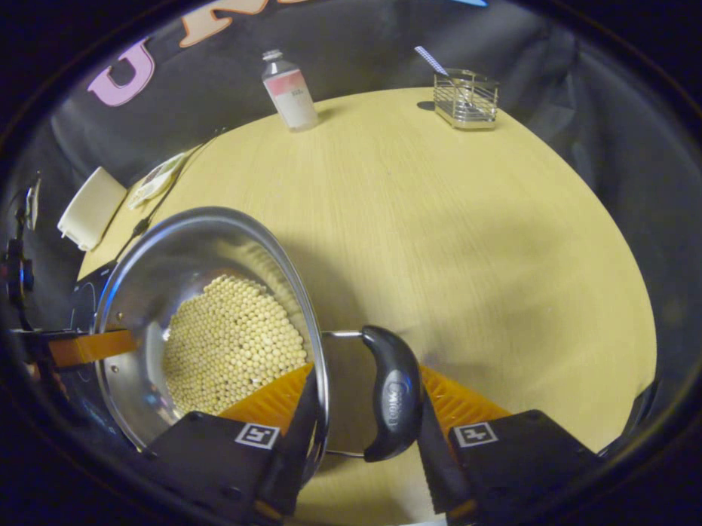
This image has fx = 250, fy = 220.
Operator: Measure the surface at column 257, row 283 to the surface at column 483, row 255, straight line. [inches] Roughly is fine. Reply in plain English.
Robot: The surface at column 257, row 283 and the surface at column 483, row 255 are 8 inches apart.
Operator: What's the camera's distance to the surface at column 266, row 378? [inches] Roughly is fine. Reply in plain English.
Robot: The range from the camera to the surface at column 266, row 378 is 6 inches.
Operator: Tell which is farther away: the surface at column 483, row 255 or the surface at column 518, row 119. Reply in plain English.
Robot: Of the surface at column 483, row 255 and the surface at column 518, row 119, the one farther from the camera is the surface at column 518, row 119.
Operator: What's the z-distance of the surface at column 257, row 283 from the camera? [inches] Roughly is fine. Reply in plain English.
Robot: The distance from the camera to the surface at column 257, row 283 comes out to 8 inches.
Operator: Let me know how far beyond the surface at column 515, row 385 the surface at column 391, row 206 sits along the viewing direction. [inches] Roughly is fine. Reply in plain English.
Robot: With the surface at column 515, row 385 set to zero depth, the surface at column 391, row 206 sits at 4 inches.
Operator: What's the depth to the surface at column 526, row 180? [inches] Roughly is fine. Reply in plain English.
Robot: The depth of the surface at column 526, row 180 is 9 inches.
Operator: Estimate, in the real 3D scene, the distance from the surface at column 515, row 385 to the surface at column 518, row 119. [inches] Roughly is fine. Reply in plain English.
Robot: Between the surface at column 515, row 385 and the surface at column 518, row 119, the distance is 30 inches.
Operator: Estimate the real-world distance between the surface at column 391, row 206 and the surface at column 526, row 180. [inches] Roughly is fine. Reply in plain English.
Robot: From the surface at column 391, row 206 to the surface at column 526, row 180 it is 7 inches.
